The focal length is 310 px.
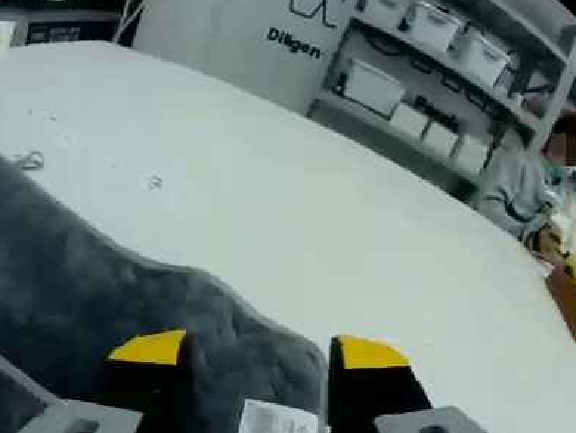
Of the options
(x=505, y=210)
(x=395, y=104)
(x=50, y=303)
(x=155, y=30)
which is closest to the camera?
(x=50, y=303)

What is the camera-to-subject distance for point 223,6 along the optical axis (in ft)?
6.801

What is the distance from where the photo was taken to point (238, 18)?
2127 millimetres

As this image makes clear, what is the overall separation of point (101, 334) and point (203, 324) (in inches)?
2.72

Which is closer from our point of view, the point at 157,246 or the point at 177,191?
the point at 157,246

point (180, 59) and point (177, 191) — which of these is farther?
point (180, 59)

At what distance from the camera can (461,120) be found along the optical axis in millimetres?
2184

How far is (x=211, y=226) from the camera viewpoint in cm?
29.8

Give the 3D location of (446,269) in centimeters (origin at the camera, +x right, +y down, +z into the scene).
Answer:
(24.7, 8.4, 43.6)

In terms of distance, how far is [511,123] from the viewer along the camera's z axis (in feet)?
6.648

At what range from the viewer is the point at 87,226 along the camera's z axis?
21.8cm

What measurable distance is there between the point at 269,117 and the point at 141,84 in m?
0.299

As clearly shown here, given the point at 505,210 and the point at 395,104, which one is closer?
the point at 505,210

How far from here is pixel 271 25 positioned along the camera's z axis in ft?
7.045

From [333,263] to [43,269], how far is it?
27.3 centimetres

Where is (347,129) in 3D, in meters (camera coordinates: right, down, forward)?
(0.475, -0.666, 2.335)

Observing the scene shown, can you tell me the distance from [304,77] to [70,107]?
2.195 metres

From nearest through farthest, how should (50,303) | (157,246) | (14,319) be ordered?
(14,319) → (50,303) → (157,246)

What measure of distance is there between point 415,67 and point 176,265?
2450 mm

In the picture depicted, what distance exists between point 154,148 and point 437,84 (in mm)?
2400

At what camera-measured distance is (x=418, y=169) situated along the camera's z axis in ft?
7.777

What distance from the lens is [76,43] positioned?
0.685 m

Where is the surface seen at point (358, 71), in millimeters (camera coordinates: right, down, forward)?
(484, -936, 1867)
